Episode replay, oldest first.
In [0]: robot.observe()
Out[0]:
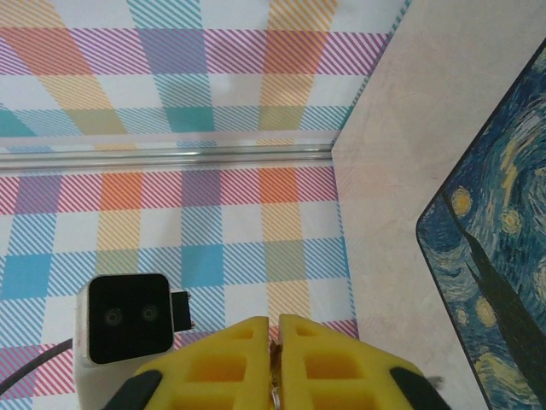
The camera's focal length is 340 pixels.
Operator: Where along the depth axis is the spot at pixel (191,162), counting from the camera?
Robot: 77.0cm
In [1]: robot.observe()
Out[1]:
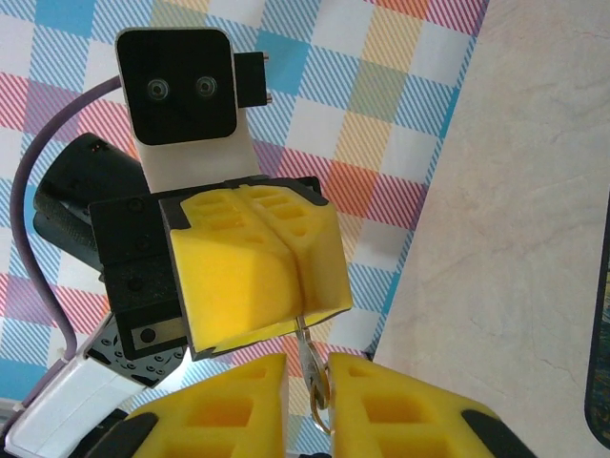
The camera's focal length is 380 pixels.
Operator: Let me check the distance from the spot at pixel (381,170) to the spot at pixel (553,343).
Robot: 42.8cm
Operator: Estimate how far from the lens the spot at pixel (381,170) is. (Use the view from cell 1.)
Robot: 67.8cm
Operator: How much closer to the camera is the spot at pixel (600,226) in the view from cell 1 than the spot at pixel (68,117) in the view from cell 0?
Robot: 33.5cm
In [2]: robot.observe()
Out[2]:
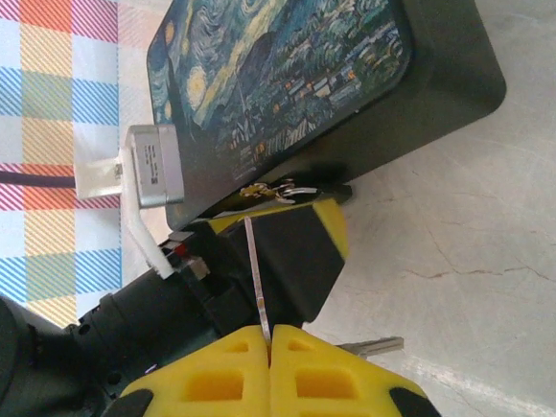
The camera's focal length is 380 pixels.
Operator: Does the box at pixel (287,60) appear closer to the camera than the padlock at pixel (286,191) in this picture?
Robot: Yes
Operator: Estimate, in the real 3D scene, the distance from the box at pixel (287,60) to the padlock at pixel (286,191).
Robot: 8.0cm
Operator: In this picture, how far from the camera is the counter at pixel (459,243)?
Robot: 20.9cm
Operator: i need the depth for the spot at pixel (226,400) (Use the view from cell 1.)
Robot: 7.2cm
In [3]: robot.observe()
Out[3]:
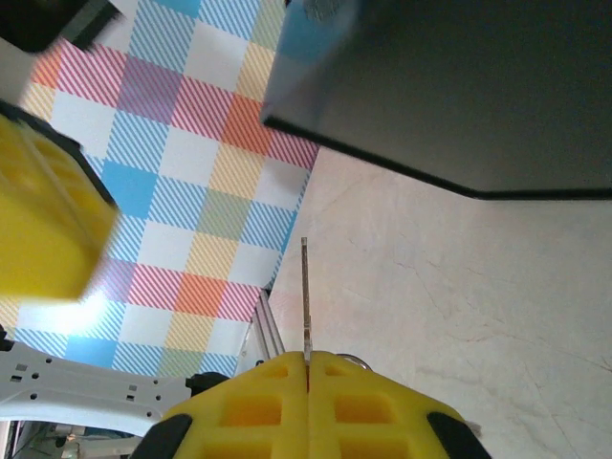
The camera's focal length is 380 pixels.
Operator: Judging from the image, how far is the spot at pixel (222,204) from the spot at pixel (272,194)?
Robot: 9.6cm
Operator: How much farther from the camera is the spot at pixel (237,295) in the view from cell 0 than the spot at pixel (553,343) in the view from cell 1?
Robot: 38.5cm
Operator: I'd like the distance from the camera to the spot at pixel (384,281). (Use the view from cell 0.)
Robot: 50.7cm
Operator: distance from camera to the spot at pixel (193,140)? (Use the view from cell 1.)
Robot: 15.8cm
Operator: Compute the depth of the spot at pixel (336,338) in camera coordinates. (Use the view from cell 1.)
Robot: 74.7cm
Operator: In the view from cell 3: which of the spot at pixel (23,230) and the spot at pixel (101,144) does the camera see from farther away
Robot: The spot at pixel (101,144)
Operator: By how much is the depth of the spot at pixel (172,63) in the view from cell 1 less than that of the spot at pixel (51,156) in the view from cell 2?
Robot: 56.9cm
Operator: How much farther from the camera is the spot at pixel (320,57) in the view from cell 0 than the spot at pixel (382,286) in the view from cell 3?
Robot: 13.7cm
